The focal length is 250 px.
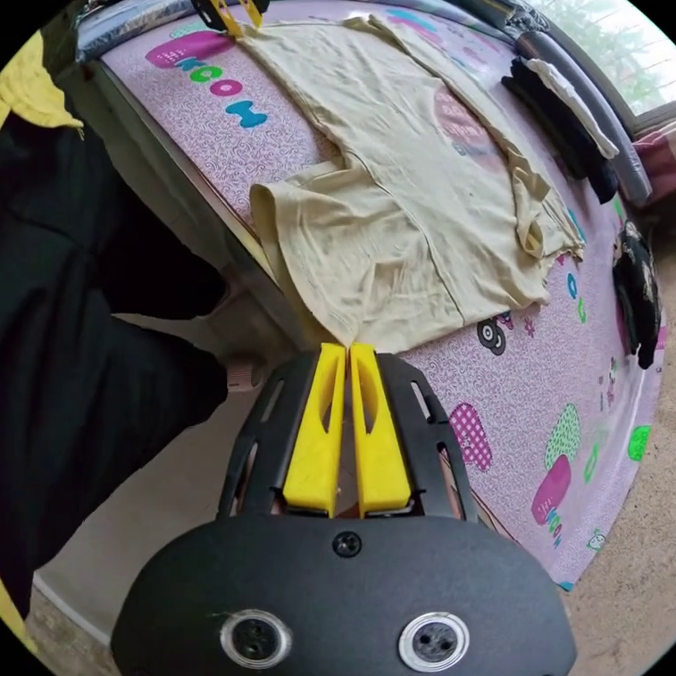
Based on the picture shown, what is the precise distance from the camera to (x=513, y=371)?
0.913 feet

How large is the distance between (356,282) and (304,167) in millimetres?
129

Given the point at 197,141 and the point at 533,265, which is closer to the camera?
the point at 197,141

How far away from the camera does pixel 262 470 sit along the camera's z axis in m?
0.06

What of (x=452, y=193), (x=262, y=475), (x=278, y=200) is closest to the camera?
(x=262, y=475)

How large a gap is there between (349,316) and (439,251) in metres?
0.13

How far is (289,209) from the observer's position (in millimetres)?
192

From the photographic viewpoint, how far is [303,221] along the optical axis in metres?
0.20

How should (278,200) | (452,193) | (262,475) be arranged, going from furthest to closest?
(452,193), (278,200), (262,475)

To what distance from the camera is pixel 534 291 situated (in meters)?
0.27

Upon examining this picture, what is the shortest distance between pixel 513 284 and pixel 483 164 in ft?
0.59

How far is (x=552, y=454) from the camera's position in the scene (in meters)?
0.29

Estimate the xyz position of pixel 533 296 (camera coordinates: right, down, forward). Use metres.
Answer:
(0.258, -0.058, 0.270)

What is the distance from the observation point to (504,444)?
27.0 centimetres

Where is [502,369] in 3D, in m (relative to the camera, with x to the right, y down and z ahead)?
(0.207, 0.038, 0.274)

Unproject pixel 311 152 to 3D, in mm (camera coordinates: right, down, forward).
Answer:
(-28, -189, 216)

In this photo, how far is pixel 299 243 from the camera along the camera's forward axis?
20.6 cm

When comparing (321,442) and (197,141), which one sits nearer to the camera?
(321,442)

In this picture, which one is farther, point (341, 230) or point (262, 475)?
point (341, 230)

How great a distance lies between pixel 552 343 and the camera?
0.29 m

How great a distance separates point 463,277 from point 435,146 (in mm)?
177

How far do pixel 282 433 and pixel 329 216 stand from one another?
0.20 metres

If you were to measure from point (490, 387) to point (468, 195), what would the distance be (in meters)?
0.24
